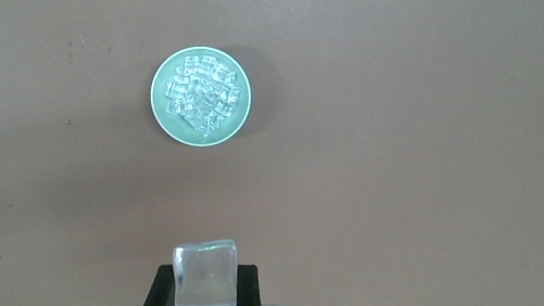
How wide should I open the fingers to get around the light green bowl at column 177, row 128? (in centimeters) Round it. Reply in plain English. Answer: About 13 cm.
